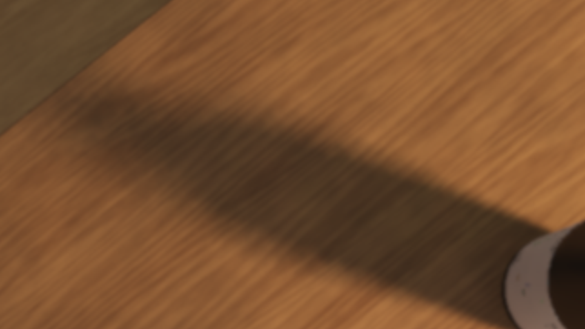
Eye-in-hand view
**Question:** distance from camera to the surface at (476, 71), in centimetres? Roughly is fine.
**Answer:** 52

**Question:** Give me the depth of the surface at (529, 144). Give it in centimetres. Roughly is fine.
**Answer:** 51

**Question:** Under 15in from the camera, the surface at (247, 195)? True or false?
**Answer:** false

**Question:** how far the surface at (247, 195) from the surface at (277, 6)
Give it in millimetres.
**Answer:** 114

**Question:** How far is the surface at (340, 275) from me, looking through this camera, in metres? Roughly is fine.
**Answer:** 0.51

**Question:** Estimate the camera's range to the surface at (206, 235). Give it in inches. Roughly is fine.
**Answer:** 20

